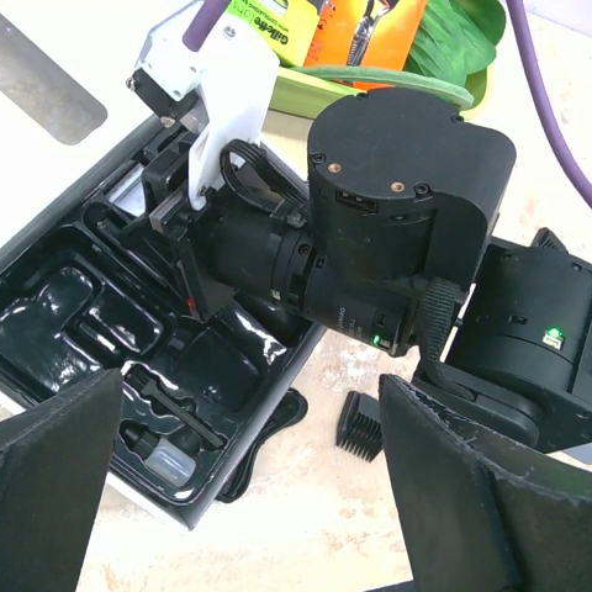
To set a cup down right next to the black moulded tray at pixel column 68, row 302, which side of the image should it go on, right or left? -> left
To centre the black moulded tray at pixel column 68, row 302 in the photo, should the black moulded tray at pixel column 68, row 302 be slid left or right, as seen from the camera? -> right
